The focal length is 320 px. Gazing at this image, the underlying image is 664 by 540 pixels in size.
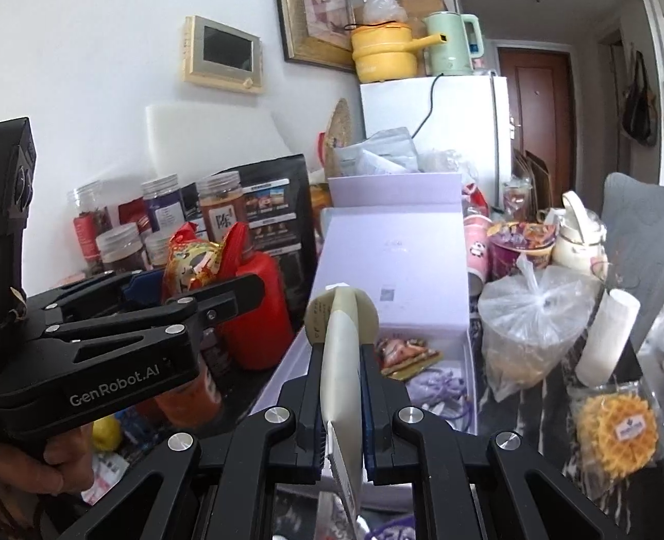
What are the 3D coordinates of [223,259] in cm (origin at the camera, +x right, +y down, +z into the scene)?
(-5.2, -0.5, 14.6)

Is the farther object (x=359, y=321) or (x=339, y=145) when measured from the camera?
(x=339, y=145)

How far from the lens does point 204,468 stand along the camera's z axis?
0.206 feet

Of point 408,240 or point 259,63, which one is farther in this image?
point 259,63

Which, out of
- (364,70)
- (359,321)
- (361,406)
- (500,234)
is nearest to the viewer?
(361,406)

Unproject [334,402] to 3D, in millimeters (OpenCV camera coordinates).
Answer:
(1, 36, 82)

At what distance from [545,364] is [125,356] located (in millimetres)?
373

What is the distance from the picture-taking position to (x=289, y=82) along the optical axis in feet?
2.50

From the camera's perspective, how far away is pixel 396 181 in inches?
19.48

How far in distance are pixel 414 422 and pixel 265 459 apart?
3.9 cm

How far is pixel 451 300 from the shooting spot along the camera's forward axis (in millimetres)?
395

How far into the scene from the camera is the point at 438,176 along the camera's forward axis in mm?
470

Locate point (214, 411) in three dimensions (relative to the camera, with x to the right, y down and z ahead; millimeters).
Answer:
(-147, 175, 348)

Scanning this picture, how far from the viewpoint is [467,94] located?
0.84 m

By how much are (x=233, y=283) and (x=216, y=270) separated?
0.036 ft

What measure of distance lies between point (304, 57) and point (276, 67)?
0.328 ft

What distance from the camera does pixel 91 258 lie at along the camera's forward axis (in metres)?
0.35

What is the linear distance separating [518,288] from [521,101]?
3.71m

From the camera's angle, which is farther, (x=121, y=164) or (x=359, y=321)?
(x=121, y=164)

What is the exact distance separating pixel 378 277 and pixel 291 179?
198mm

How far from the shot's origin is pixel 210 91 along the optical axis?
54.1 cm

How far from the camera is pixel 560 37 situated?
195.1 cm

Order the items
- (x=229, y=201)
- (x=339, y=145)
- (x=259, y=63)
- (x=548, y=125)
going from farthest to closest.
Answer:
1. (x=548, y=125)
2. (x=339, y=145)
3. (x=259, y=63)
4. (x=229, y=201)
